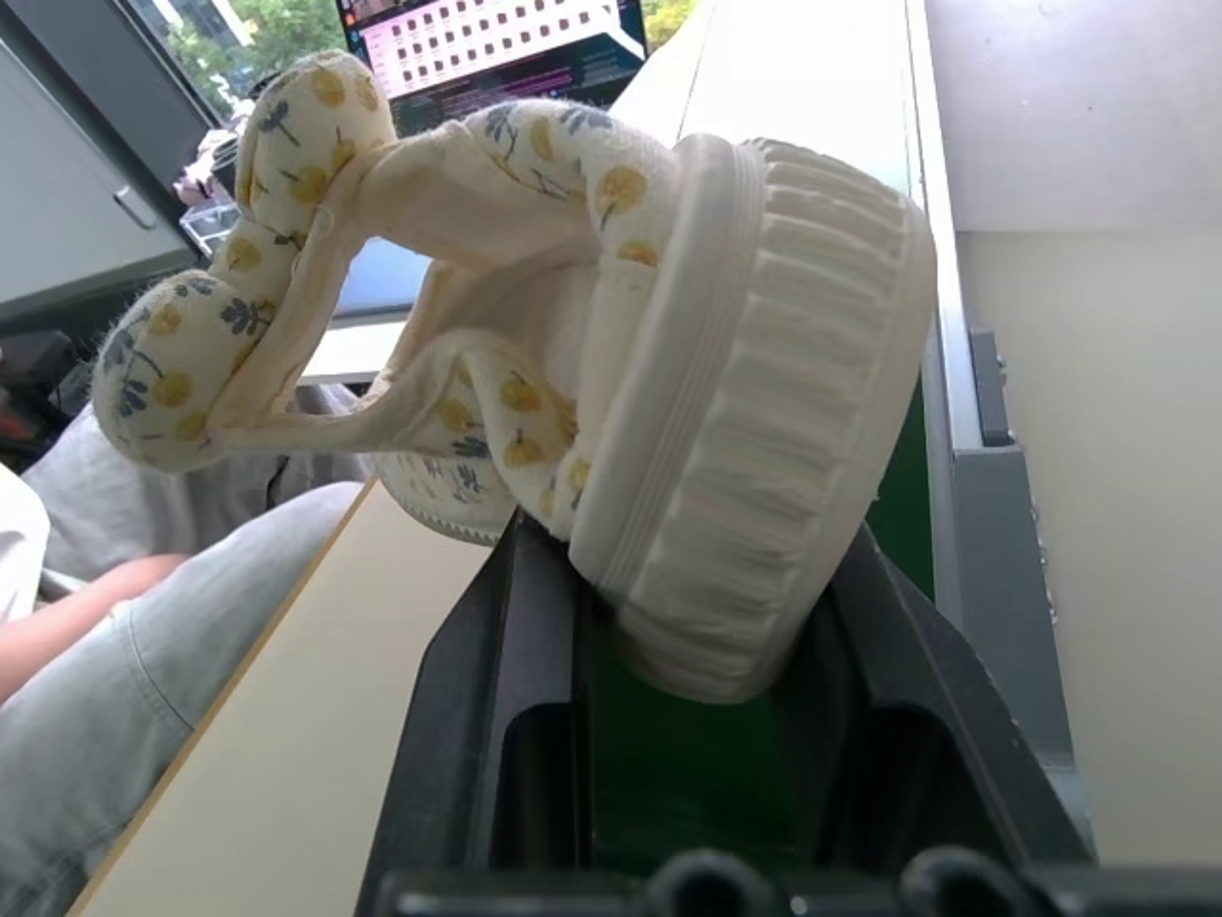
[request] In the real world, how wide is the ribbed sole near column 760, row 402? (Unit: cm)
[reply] 2.4 centimeters
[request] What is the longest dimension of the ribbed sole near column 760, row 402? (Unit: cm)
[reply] 5.1 centimeters
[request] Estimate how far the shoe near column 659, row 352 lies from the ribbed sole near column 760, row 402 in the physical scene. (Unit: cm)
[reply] 0.9 centimeters
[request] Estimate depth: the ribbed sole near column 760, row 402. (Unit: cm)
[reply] 6.1 centimeters
